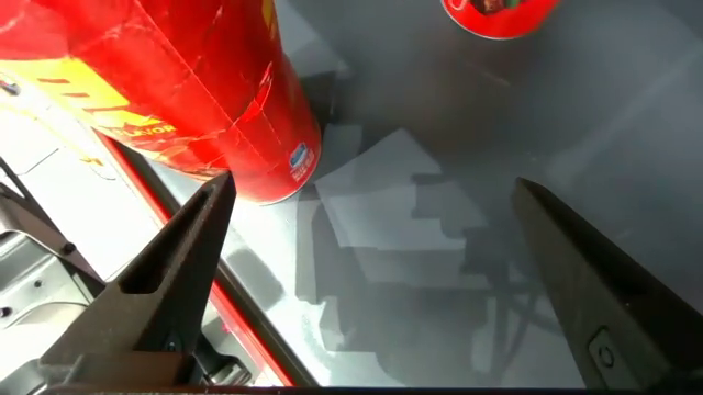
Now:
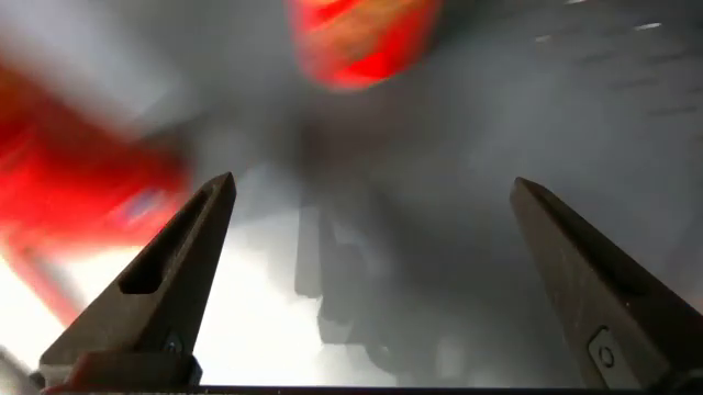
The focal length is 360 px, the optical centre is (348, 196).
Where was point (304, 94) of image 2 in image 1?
[432, 37]
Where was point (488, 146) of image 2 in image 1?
[624, 117]
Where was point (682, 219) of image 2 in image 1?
out of view
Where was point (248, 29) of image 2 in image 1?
out of view
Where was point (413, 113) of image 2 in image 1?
[546, 71]
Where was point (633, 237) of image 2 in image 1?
out of view
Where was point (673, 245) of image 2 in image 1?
out of view
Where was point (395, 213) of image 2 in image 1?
[517, 172]
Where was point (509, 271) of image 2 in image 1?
[631, 250]
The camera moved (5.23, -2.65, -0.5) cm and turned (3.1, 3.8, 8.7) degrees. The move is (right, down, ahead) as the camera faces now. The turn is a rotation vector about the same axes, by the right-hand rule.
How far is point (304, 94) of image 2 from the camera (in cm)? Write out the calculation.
Match in image 1: (432, 37)
Lens distortion: small
Corrected for the turn = (432, 37) rotated by (-3.1, -3.8, -8.7) degrees = (383, 53)
Shift in x = 383 − 304 = 79 px
Pixels from centre = 383 − 348 = 35 px
Depth = (focal length × move right − pixels from centre × move ahead) ÷ shift = (360 × 5.23 − 35 × (-0.5)) ÷ 79 = (1882.8 − (-17.5)) ÷ 79 = 1900.3 ÷ 79 = 24.1 cm
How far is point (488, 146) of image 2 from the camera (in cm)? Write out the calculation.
Match in image 1: (624, 117)
Lens distortion: small
Corrected for the turn = (624, 117) rotated by (-3.1, -3.8, -8.7) degrees = (572, 104)
Shift in x = 572 − 488 = 84 px
Pixels from centre = 572 − 348 = 224 px
Depth = (focal length × move right − pixels from centre × move ahead) ÷ shift = (360 × 5.23 − 224 × (-0.5)) ÷ 84 = (1882.8 − (-112)) ÷ 84 = 1994.8 ÷ 84 = 23.7 cm
